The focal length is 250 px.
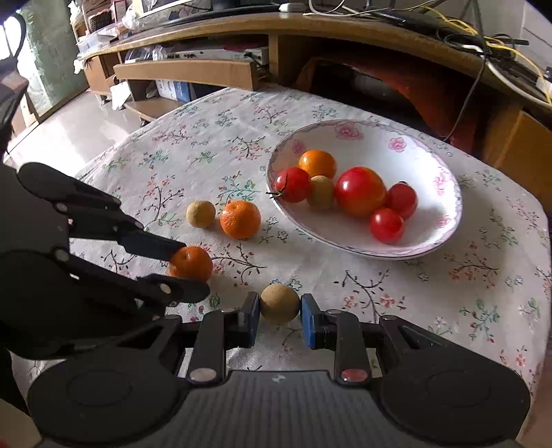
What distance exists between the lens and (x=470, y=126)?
1.168ft

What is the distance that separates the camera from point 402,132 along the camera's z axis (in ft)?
0.810

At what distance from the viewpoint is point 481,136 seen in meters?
0.360

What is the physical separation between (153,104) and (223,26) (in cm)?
55.1

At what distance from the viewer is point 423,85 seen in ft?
1.078

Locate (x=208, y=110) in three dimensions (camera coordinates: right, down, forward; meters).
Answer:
(-0.109, -0.205, 0.360)

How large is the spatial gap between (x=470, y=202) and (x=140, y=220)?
35.4 cm

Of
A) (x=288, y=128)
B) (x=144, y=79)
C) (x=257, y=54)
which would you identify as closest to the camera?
(x=288, y=128)

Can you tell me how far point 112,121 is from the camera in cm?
122.7

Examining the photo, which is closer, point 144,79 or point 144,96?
point 144,79

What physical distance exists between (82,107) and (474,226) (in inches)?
102.13

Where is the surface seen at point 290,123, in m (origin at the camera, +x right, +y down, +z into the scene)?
(0.017, -0.160, 0.329)

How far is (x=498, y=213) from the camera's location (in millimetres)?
211

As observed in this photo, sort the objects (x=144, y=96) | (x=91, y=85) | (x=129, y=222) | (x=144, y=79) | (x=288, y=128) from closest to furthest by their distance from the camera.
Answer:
(x=129, y=222) < (x=288, y=128) < (x=144, y=79) < (x=144, y=96) < (x=91, y=85)

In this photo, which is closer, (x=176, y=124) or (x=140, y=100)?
(x=176, y=124)

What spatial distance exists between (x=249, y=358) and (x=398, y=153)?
0.824 ft

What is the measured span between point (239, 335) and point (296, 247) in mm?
123

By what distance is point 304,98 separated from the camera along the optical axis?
37.9 cm

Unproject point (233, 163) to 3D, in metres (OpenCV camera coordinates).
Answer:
(-0.050, -0.086, 0.277)

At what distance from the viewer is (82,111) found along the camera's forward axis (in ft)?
4.830

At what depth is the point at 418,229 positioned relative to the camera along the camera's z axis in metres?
0.198

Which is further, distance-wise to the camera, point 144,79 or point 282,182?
point 144,79

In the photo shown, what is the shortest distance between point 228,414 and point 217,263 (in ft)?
0.557
